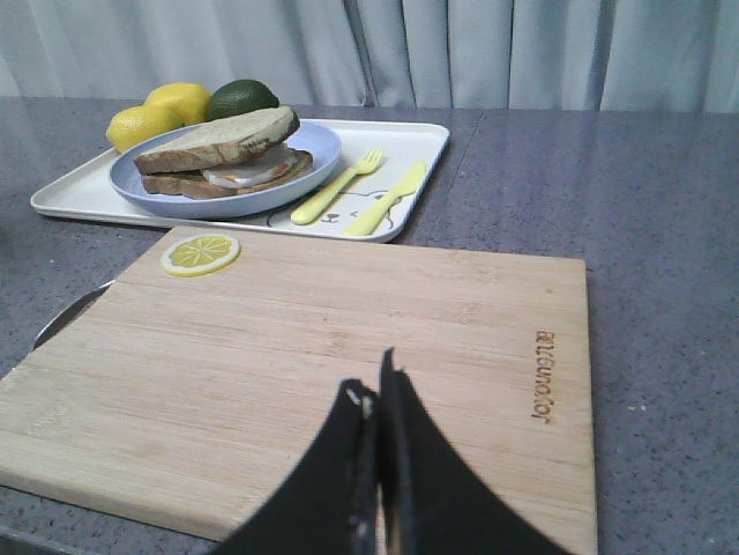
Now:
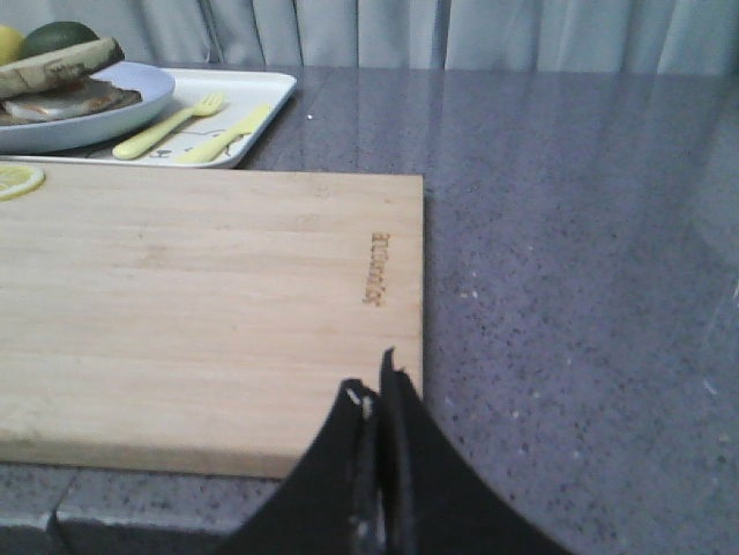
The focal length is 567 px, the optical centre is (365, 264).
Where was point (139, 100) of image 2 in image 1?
[310, 162]
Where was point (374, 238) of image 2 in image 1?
[539, 337]
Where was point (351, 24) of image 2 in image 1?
[504, 68]
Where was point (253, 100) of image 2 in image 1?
[409, 154]
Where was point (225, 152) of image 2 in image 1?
[387, 217]
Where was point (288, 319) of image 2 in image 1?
[462, 429]
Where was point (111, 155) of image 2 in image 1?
[289, 219]
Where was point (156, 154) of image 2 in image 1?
[326, 218]
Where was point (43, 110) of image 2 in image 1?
[235, 179]
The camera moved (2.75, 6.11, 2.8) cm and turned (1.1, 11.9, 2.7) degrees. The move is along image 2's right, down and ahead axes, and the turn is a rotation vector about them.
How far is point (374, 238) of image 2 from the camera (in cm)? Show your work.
Match in image 1: (539, 337)
Lens distortion: small
With the camera's turn undone = (539, 337) rotated by (-1.1, -11.9, -2.7) degrees = (420, 340)
Shift in y = 340 - 238 = 102 px
Pixels from centre = 340 - 264 = 76 px
Depth = (focal length * move down - pixels from centre * move ahead) / shift = (567 * 6.11 - 76 * 2.8) / 102 = (3464.37 - 212.8) / 102 = 3251.57 / 102 = 31.9 cm
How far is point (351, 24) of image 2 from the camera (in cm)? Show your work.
Match in image 1: (504, 68)
Lens distortion: small
With the camera's turn undone = (504, 68) rotated by (-1.1, -11.9, -2.7) degrees = (374, 82)
Shift in y = 82 - 24 = 58 px
Pixels from centre = 82 - 264 = -182 px
Depth = (focal length * move down - pixels from centre * move ahead) / shift = (567 * 6.11 - (-182) * 2.8) / 58 = (3464.37 - (-509.6)) / 58 = 3973.97 / 58 = 68.5 cm
